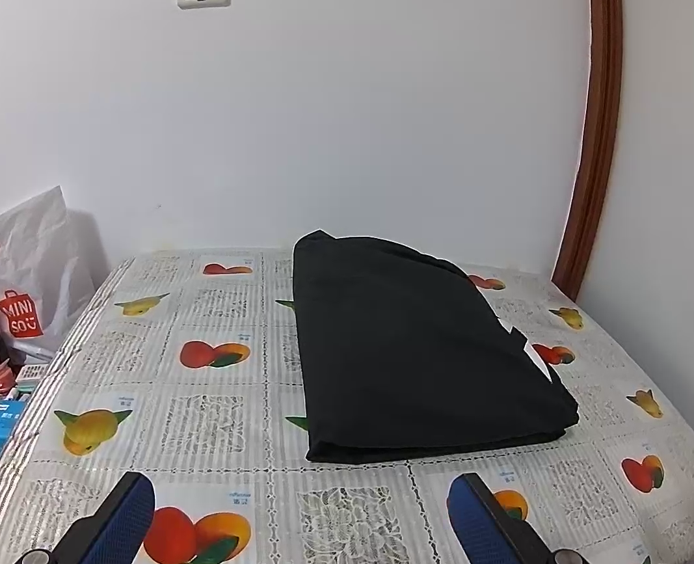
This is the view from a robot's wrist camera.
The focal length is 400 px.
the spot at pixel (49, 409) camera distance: 30.9 centimetres.
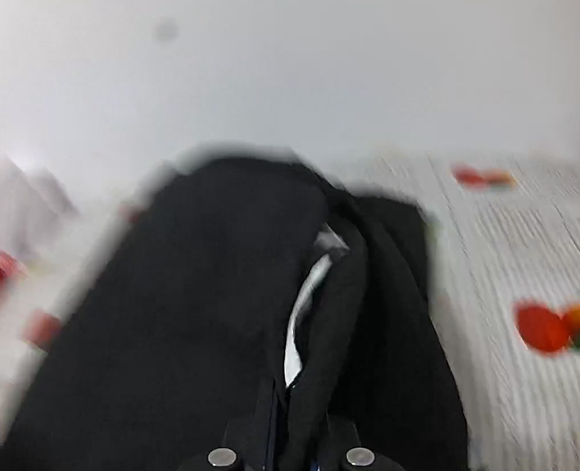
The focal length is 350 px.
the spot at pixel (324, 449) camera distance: 7.7 centimetres.
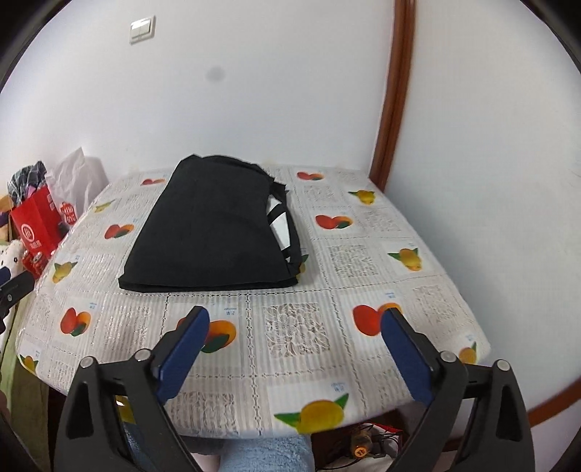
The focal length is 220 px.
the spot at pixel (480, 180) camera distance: 31.4 centimetres.
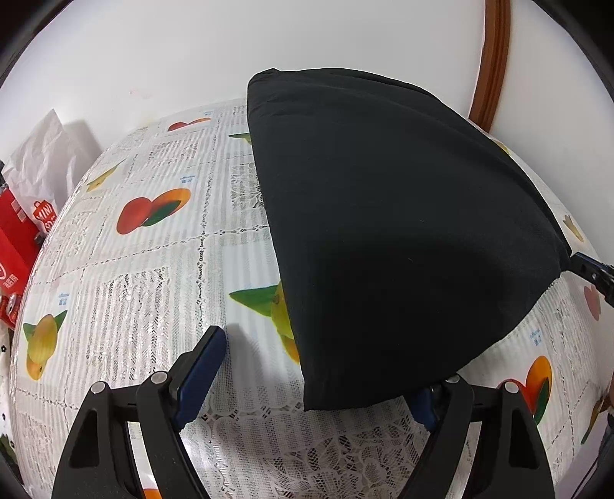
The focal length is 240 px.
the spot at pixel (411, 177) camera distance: 12.8 centimetres.
